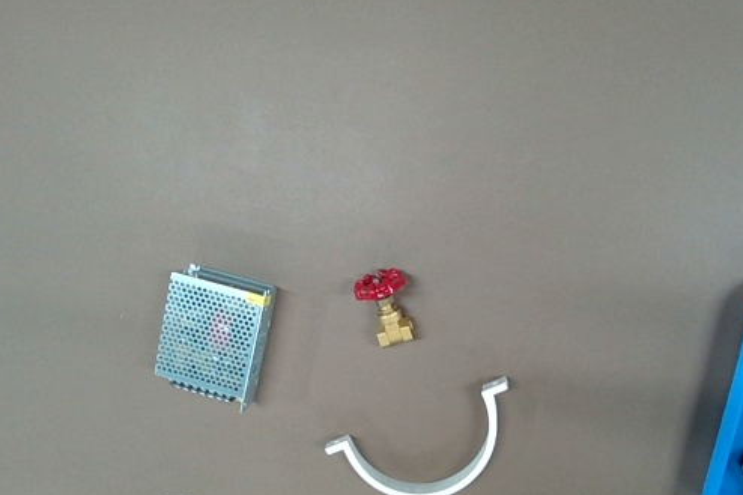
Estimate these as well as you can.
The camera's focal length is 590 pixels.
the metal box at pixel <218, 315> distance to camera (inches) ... 23
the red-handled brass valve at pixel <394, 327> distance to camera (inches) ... 23
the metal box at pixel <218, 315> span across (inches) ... 4
